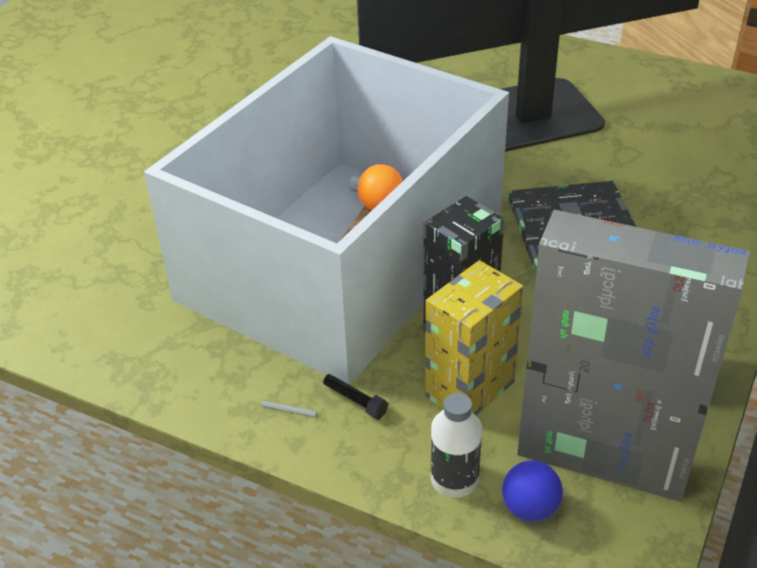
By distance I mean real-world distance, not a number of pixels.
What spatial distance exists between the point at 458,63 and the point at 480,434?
95.1 centimetres

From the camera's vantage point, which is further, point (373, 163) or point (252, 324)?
point (373, 163)

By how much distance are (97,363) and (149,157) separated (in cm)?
46.6

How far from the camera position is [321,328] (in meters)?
1.260

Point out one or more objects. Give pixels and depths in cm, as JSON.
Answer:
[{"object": "bolt", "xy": [358, 397], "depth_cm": 126.3}, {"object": "box", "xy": [625, 349], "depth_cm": 104.0}]

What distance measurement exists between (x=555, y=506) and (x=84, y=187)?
92.6 cm

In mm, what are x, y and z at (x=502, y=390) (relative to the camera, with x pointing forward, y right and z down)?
(1283, 156, 133)

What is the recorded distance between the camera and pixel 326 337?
1.265 metres

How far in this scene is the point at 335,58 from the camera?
1.525m

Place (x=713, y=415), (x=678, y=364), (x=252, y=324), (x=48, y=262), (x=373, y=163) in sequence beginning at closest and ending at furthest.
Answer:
(x=678, y=364) → (x=713, y=415) → (x=252, y=324) → (x=48, y=262) → (x=373, y=163)

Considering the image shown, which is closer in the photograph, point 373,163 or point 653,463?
point 653,463

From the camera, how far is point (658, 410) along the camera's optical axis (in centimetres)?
107.8

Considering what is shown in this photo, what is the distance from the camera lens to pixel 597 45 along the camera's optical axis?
191.9 centimetres

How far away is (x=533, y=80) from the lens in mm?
1665

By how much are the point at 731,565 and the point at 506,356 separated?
523mm

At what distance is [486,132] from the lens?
138.2 cm

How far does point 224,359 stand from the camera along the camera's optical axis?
1342 millimetres

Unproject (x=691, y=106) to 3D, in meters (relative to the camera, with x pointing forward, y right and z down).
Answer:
(1.758, 0.537, -0.304)
